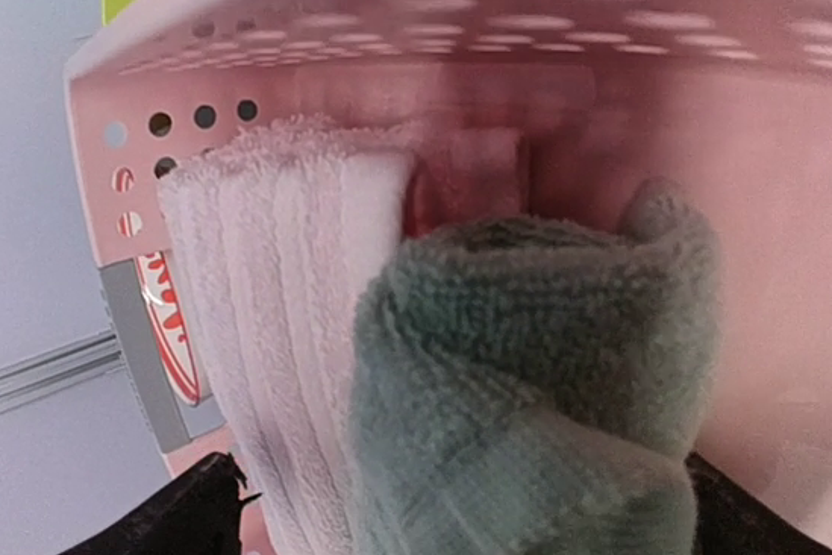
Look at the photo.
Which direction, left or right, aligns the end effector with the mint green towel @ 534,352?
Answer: Right
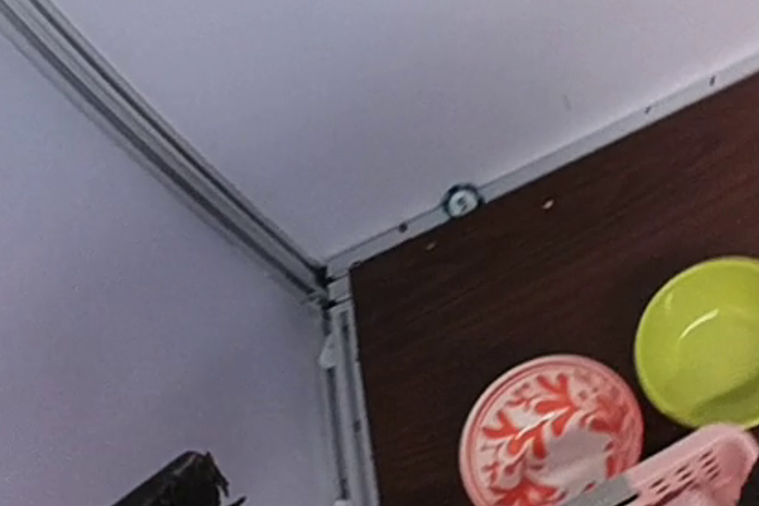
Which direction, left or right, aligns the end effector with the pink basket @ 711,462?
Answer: Right
